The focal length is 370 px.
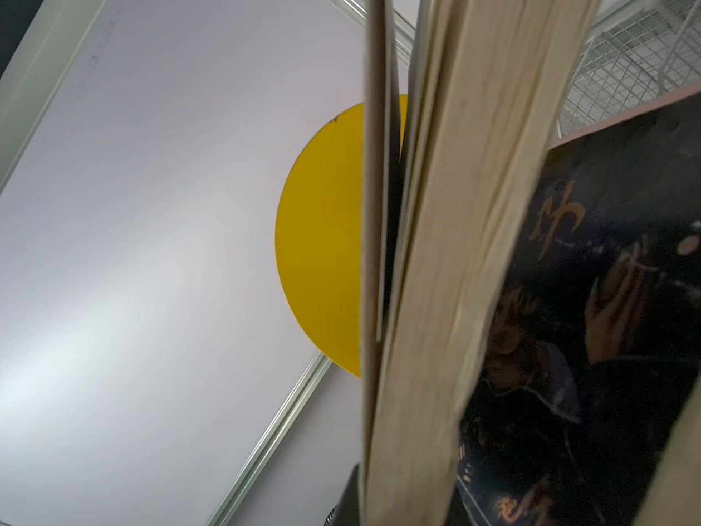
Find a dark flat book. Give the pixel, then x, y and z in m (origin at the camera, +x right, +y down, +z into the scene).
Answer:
[637, 295], at (0.068, 0.007, 0.080)

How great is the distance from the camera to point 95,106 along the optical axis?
0.62 m

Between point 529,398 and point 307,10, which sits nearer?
point 529,398

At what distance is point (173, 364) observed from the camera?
2.243ft

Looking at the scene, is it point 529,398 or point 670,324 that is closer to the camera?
point 670,324

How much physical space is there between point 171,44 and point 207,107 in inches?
3.76

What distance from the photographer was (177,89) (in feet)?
2.05

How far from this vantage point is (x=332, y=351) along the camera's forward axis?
272mm

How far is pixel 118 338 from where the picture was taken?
0.67 m

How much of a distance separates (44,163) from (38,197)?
0.05 meters

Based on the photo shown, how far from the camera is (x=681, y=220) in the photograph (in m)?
0.08

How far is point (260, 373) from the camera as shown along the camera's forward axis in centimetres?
69.0

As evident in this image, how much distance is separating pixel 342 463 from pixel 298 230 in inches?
22.98

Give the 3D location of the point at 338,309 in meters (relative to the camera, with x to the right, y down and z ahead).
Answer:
(-0.007, 0.031, 0.269)

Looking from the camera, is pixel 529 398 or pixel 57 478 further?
pixel 57 478

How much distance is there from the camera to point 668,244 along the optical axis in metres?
0.08

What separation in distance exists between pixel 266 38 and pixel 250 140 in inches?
5.93

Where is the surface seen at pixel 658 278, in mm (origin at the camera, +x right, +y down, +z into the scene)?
(70, 3, 76)
